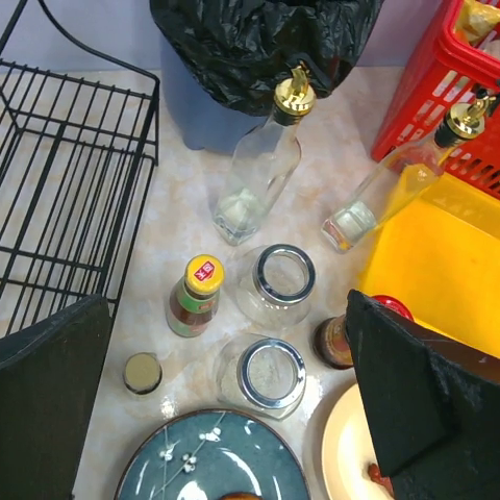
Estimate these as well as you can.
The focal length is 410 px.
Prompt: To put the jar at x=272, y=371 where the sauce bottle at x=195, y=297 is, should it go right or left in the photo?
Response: left

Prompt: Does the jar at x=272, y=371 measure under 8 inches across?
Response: yes

